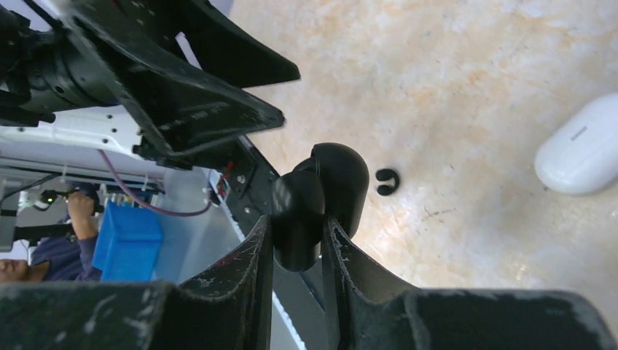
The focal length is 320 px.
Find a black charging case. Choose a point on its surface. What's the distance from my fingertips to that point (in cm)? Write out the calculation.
Where the fingertips would meet: at (300, 220), depth: about 14.9 cm
Black charging case: at (329, 191), depth: about 13.3 cm
Forward = object depth - fingertip depth = 13.3 - 14.9 = -1.6 cm
Right of the fingertips: about 1.3 cm
Down from the fingertips: about -1.5 cm
Total distance = sqrt(forward^2 + right^2 + down^2) = sqrt((-1.6)^2 + 1.3^2 + (-1.5)^2) = 2.5 cm
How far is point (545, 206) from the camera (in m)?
0.213
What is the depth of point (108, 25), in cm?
15.8
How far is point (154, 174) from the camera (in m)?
0.836
